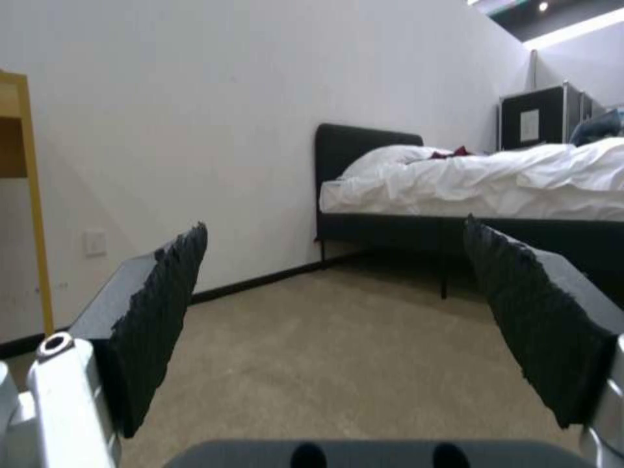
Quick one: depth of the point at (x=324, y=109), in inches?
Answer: 97.9
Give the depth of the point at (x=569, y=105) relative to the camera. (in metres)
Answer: 4.315
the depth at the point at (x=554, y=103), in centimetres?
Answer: 430.7
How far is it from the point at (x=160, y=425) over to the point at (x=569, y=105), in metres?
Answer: 5.508
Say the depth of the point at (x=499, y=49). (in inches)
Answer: 189.2
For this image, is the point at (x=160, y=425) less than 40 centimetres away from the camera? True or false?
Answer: false
